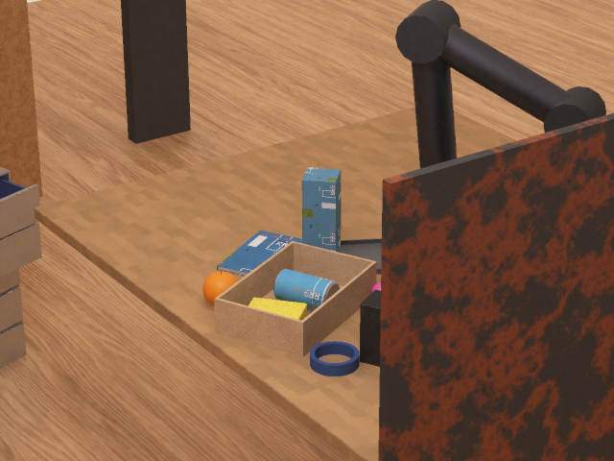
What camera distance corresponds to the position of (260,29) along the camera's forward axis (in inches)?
293.96

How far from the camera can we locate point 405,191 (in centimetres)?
263.1

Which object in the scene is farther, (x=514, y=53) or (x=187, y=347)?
(x=514, y=53)

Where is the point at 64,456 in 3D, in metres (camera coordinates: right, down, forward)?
(-0.625, 0.583, 4.337)

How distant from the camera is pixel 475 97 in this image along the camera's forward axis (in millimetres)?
6680

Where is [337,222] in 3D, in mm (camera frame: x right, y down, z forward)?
(63, -17, 3511)

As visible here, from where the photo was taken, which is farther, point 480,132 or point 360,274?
point 480,132

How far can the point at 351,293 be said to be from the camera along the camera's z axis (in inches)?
131.80

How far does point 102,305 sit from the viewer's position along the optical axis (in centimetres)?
509.0

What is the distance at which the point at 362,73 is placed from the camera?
6940 millimetres

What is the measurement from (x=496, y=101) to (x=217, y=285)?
3.460 meters

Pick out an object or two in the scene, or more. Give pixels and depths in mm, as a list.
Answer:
- can (303, 288): 3358 mm

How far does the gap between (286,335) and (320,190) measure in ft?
1.253

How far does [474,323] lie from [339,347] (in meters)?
0.454

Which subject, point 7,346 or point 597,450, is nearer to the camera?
point 597,450

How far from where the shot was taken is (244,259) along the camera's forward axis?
11.743 feet

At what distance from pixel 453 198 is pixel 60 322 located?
2517 millimetres

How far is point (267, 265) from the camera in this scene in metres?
3.425
